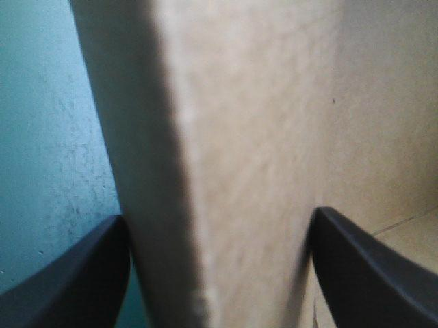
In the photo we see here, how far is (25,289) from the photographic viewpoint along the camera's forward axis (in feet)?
0.244

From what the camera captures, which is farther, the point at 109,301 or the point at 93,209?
the point at 93,209

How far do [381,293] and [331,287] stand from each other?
0.032m

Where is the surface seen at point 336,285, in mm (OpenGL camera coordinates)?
(35, -40, -100)

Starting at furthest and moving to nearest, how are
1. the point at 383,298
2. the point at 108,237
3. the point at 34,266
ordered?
1. the point at 34,266
2. the point at 108,237
3. the point at 383,298

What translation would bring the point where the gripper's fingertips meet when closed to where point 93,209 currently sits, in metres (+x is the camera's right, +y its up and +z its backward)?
(-0.117, -0.028, -0.202)

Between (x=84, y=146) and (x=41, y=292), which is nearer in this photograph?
(x=41, y=292)

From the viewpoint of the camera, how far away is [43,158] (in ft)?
1.058

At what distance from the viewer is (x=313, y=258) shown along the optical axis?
0.118 metres

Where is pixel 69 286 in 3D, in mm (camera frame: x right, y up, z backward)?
(-33, -31, -76)

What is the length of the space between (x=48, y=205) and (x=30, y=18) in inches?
8.13

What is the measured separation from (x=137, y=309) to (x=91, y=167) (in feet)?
0.456

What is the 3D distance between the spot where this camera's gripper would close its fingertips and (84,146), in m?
0.259

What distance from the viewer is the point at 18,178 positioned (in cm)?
30.9

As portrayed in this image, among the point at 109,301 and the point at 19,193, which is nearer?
the point at 109,301

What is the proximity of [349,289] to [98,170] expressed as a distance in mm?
289

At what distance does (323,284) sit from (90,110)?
12.14 inches

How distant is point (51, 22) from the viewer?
37.5 centimetres

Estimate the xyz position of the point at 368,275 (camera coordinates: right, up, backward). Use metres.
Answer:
(0.036, -0.030, -0.081)

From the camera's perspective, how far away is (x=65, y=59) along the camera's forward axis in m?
0.366

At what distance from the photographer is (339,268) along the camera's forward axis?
0.319ft

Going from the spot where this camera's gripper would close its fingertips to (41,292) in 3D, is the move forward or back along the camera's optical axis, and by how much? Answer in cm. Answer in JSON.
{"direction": "back", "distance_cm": 4.7}

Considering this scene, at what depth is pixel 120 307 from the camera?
109 millimetres

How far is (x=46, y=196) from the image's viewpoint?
0.312 metres

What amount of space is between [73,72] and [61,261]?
31.8 centimetres

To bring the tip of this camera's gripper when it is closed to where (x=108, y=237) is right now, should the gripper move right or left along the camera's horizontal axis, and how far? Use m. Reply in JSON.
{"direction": "left", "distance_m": 0.033}

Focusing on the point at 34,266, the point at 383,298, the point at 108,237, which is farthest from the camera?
the point at 34,266
